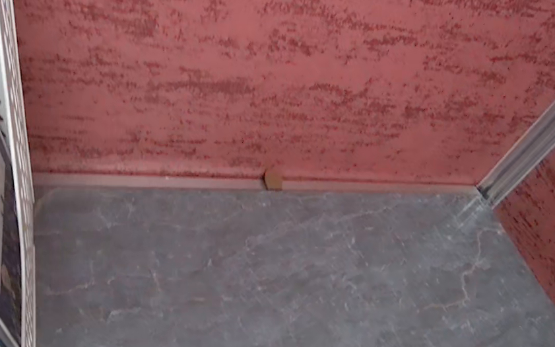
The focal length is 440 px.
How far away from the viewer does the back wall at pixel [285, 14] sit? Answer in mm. I'd say 497 mm.
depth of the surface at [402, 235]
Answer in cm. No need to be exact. 66 cm, roughly.
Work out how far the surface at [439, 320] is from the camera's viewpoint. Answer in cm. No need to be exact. Roughly 58 cm from the viewpoint.
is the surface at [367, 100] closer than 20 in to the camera nope
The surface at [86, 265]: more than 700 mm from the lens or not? nope
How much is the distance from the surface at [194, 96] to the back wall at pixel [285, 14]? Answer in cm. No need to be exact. About 13 cm.
